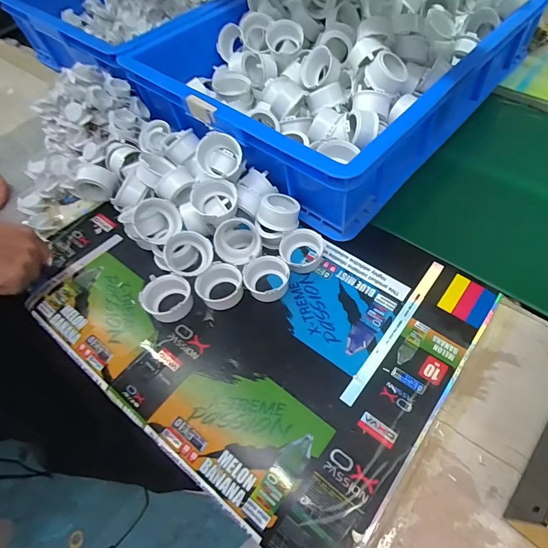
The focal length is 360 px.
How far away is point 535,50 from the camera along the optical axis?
0.651m

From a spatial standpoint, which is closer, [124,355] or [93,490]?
[124,355]

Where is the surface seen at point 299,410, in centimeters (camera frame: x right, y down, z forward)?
(2.8, 13.8, 35.4)

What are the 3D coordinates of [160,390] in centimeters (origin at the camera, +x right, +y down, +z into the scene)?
(-11.5, 12.3, 38.5)

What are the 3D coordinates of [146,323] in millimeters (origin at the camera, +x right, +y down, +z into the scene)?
(-144, 58, 434)

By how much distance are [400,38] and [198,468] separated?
21.85 inches

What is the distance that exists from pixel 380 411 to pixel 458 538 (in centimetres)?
11.7

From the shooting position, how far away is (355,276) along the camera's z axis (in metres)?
0.432

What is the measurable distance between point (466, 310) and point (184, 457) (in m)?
0.332

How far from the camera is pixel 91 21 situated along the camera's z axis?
0.809 m

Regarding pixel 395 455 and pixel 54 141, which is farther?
pixel 54 141

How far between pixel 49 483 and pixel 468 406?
114.7cm

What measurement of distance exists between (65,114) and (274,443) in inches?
21.27

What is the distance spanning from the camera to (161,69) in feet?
1.857

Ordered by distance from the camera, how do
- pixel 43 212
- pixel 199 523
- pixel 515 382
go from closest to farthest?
pixel 515 382 → pixel 43 212 → pixel 199 523

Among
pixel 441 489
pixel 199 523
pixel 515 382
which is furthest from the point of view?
pixel 199 523

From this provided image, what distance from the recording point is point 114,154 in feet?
1.822

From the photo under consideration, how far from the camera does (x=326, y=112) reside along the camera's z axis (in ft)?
1.442

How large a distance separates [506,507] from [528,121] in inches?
23.77

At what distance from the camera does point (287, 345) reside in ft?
1.303

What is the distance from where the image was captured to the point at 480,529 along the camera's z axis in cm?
27.8

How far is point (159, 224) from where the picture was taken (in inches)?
18.80

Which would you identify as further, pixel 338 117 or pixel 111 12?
pixel 111 12
